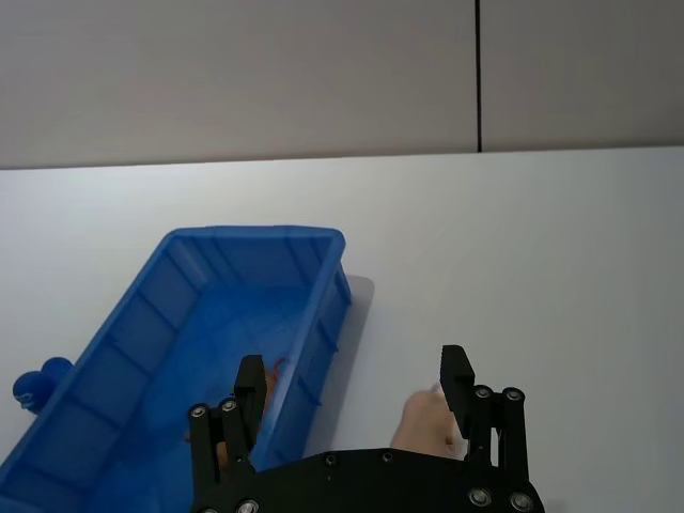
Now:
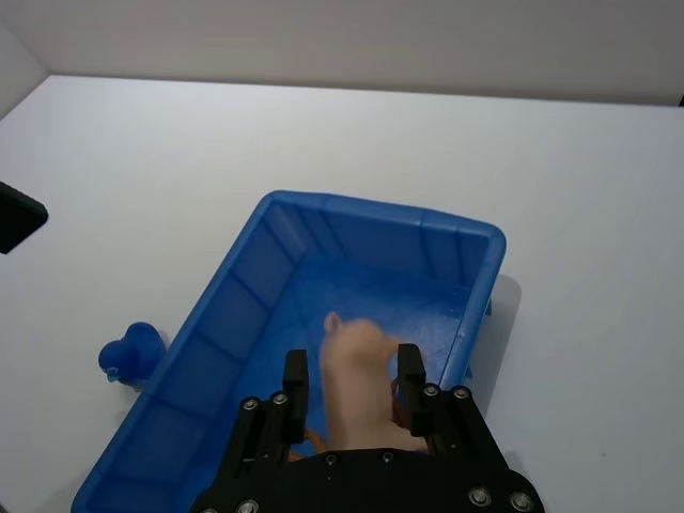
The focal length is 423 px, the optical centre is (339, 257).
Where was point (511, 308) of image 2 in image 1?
[367, 300]
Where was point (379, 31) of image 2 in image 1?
[263, 115]
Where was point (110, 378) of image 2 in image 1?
[24, 406]
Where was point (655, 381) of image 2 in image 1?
[465, 330]
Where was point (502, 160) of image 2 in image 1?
[360, 200]
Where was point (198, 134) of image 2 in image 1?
[115, 206]
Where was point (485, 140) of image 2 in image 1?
[348, 187]
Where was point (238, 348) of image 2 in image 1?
[148, 362]
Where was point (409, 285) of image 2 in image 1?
[291, 295]
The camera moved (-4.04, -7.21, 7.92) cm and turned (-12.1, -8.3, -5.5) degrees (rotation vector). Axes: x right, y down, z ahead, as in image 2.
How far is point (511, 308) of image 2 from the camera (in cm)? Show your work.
In image 1: (367, 300)
Lens distortion: small
Without the rotation = (367, 300) rotated by (12.1, 8.3, 5.5) degrees = (430, 216)
Parallax in y = 216 - 308 = -92 px
Pixels from centre = 216 - 257 = -41 px
Depth = (focal length * move down - pixels from centre * move ahead) / parallax = (423 * (-7.21) - (-41) * 7.92) / (-92) = (-3049.83 - (-324.72)) / (-92) = -2725.11 / (-92) = 29.6 cm
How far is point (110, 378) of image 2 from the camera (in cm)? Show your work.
In image 1: (24, 406)
Lens distortion: small
Without the rotation = (24, 406) rotated by (12.1, 8.3, 5.5) degrees = (114, 279)
Parallax in y = 279 - 378 = -99 px
Pixels from centre = 279 - 257 = 22 px
Depth = (focal length * move down - pixels from centre * move ahead) / parallax = (423 * (-7.21) - 22 * 7.92) / (-99) = (-3049.83 - 174.24) / (-99) = -3224.07 / (-99) = 32.6 cm
